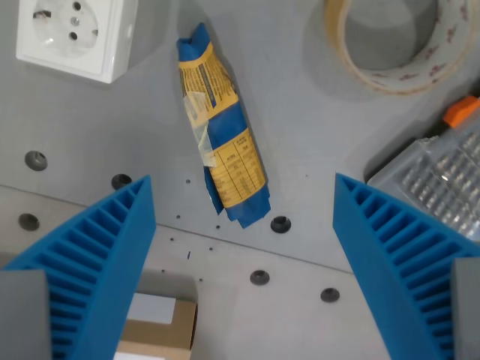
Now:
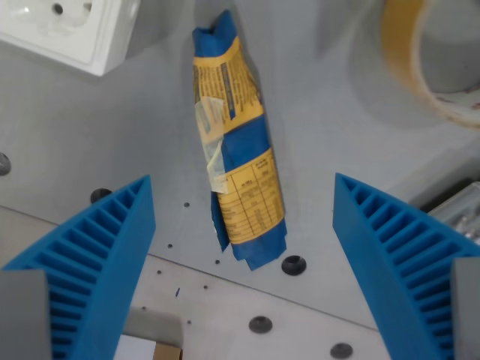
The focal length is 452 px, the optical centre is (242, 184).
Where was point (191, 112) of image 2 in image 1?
[183, 105]
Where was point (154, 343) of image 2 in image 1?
[174, 299]
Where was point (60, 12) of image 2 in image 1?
[75, 38]
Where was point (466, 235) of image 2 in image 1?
[415, 184]
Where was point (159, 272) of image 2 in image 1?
[172, 239]
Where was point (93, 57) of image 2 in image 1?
[102, 69]
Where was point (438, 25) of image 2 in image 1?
[369, 16]
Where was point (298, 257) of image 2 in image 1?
[284, 218]
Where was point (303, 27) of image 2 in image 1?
[262, 29]
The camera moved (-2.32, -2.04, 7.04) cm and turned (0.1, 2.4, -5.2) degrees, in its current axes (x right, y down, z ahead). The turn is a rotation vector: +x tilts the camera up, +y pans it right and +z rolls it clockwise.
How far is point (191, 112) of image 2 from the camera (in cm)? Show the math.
Same point in image 1: (183, 105)
Lens distortion: small
Corrected for the turn = (183, 105) rotated by (-0.1, -2.4, 5.2) degrees = (171, 99)
Parallax in x = 171 - 191 = -20 px
Pixels from centre = 171 - 242 = -71 px
Depth = (focal length * move right - pixels from centre * move ahead) / parallax = (452 * (-2.32) - (-71) * 7.04) / (-20) = (-1048.64 - (-499.84)) / (-20) = -548.8 / (-20) = 27.4 cm
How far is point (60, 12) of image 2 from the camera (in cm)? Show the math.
Same point in image 1: (75, 38)
Lens distortion: small
Corrected for the turn = (75, 38) rotated by (-0.1, -2.4, 5.2) degrees = (67, 21)
Parallax in y = 21 - 12 = 9 px, too small to triangulate
Estimated depth ~ 22.5 cm
